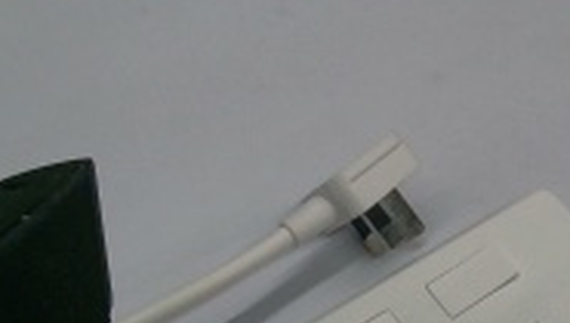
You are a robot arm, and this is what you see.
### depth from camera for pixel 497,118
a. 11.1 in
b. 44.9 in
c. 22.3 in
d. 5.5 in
a.

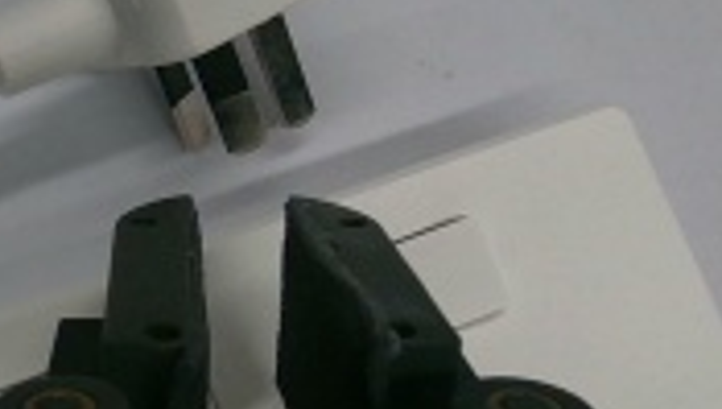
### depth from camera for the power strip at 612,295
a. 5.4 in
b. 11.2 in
a.

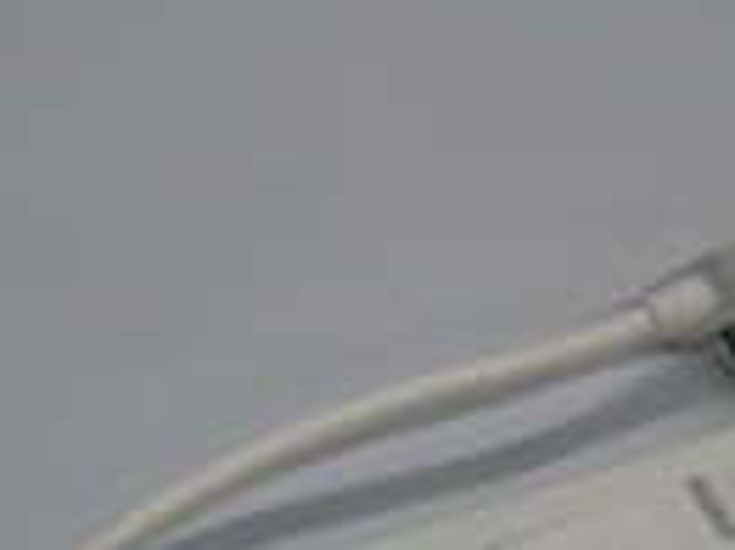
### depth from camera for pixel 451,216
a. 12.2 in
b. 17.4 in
a.

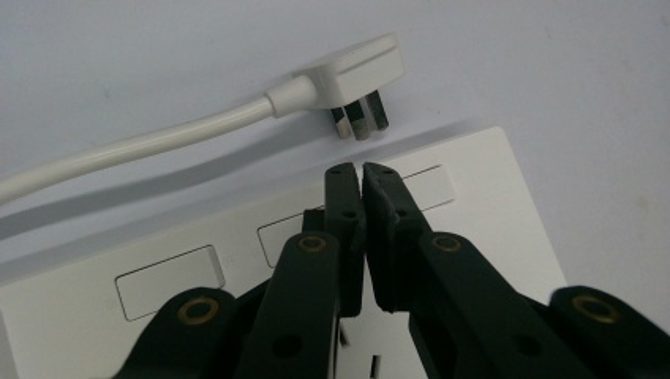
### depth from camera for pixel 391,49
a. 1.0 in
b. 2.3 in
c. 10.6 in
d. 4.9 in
d.

